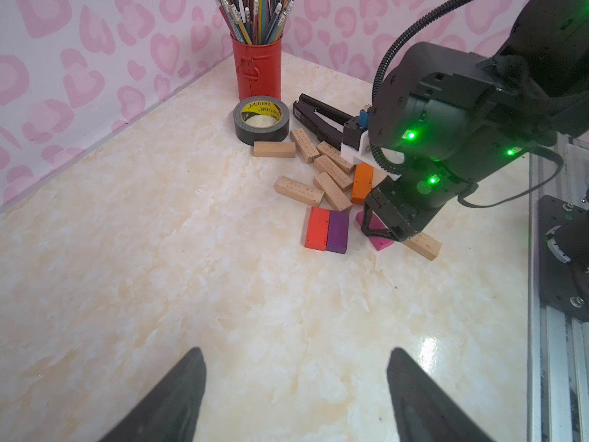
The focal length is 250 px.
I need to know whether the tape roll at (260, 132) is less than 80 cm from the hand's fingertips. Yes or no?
yes
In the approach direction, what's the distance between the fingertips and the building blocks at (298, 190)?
310 mm
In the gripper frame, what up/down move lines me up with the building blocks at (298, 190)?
53 mm down
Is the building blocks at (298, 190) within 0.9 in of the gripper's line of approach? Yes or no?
no
